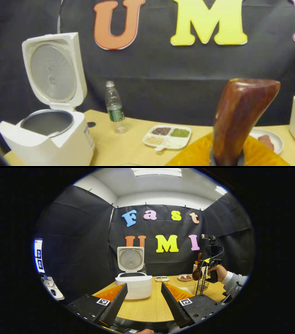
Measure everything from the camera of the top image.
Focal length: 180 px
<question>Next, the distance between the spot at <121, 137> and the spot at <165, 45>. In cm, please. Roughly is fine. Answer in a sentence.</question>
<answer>The direct distance between the spot at <121, 137> and the spot at <165, 45> works out to 49 centimetres.</answer>
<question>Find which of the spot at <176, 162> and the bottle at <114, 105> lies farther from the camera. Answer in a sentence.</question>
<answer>Measured from the camera, the farther of the spot at <176, 162> and the bottle at <114, 105> is the bottle at <114, 105>.</answer>
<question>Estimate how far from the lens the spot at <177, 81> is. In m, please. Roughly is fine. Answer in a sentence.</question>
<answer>The distance between the lens and the spot at <177, 81> is 0.79 metres.</answer>
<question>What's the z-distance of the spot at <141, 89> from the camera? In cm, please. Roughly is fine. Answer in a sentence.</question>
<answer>The spot at <141, 89> sits 87 centimetres from the camera.</answer>
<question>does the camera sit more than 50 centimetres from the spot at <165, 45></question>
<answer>Yes.</answer>
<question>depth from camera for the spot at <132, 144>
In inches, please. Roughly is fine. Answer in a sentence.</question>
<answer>The camera is separated from the spot at <132, 144> by 23 inches.</answer>
